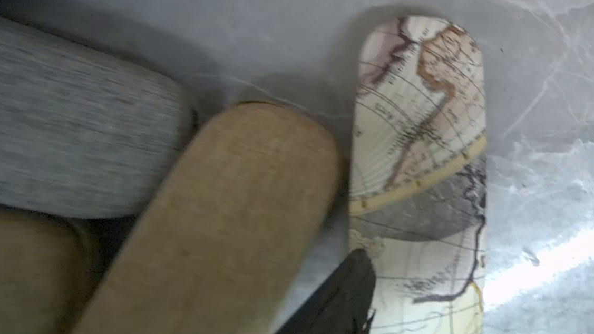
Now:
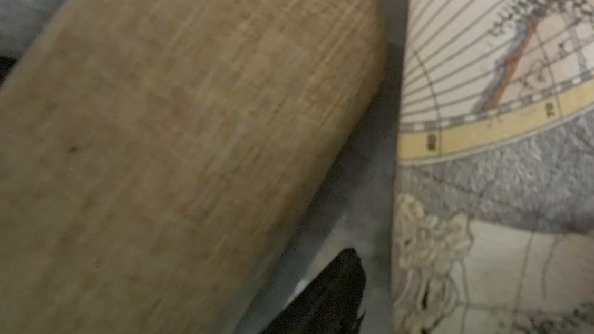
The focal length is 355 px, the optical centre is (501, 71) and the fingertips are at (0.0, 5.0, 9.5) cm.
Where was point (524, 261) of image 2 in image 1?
[408, 255]
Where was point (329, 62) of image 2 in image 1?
[316, 180]
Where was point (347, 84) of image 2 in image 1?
[326, 188]
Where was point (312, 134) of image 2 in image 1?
[311, 218]
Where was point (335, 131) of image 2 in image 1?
[321, 213]
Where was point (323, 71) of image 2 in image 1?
[314, 185]
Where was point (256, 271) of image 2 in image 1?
[286, 298]
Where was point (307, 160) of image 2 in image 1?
[309, 233]
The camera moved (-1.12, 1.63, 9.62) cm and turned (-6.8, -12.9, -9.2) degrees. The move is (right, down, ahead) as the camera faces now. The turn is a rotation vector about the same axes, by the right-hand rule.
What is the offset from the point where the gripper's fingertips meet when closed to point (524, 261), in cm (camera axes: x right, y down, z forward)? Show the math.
Match in image 1: (408, 255)
Lens distortion: small, but non-square pixels can throw off triangulation
Depth ≈ 6.8 cm
Right of the camera ≈ 0.4 cm
Down from the camera ≈ 3.4 cm
From the fingertips = (right, down, depth) - fingertips = (0.4, 3.4, 6.8) - (0.0, 5.0, 9.5) = (0.4, -1.6, -2.7) cm
Would the fingertips close on that exact spot? no
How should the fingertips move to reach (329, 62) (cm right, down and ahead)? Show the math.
Match in image 1: (316, 180)
Lens distortion: small
Corrected for the turn = (316, 180) rotated by (6.8, 12.9, 9.2) degrees = (401, 107)
Disparity in x = 401 - 329 = 72 px
Pixels from centre = 401 - 501 = -100 px
Depth = (focal length × move right - pixels from centre × move ahead) / disparity = (355 × (-1.12) - (-100) × 9.62) / 72 = (-397.6 - (-962)) / 72 = 564.4 / 72 = 7.8 cm
Right of the camera = (x - centre x) × depth / focal length = (329 - 501) × 7.8 / 355 = -3.8 cm
Down from the camera = (y - centre y) × depth / focal length = (62 - 71) × 7.8 / 355 = -0.2 cm
From the fingertips = (right, down, depth) - fingertips = (-3.8, -0.2, 7.8) - (0.0, 5.0, 9.5) = (-3.8, -5.2, -1.7) cm
Would the fingertips close on that exact spot? no
